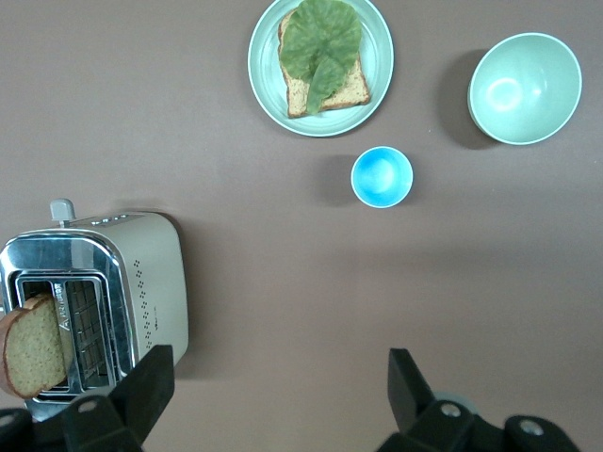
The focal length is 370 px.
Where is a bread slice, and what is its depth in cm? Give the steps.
Location: (32, 367)
Edge pixels: (21, 308), (35, 395)
Apparent span = √((35 − 21)² + (395 − 308)²) = 88 px
Real span ≈ 10.1 cm
Depth = focal length × real span ÷ apparent span = 370 × 10.1 ÷ 88 = 42.5 cm
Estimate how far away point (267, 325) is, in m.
0.594
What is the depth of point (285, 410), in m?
0.620
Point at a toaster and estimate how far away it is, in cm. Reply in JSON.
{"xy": [111, 272], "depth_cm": 40.3}
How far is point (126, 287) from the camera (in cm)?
41.1
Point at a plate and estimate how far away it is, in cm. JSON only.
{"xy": [267, 80], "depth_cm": 51.4}
